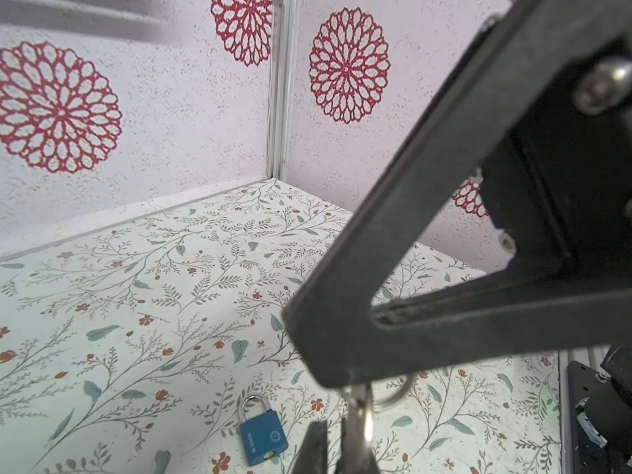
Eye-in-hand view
What movement along the gripper's own three axes takes its tips to the small silver key at x=365, y=425? -> right: 0.9 centimetres, up: 1.7 centimetres, back: 0.9 centimetres
How far away from the fingertips is the blue padlock at x=263, y=434? -> roughly 23.0 centimetres
